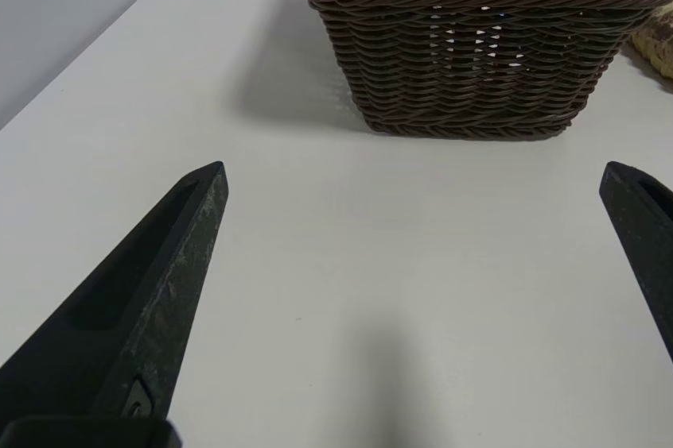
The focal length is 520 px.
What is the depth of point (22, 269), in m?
0.26
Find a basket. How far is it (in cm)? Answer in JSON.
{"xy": [492, 56], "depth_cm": 27.6}
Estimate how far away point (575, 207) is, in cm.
29.2
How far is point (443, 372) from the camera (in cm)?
22.1
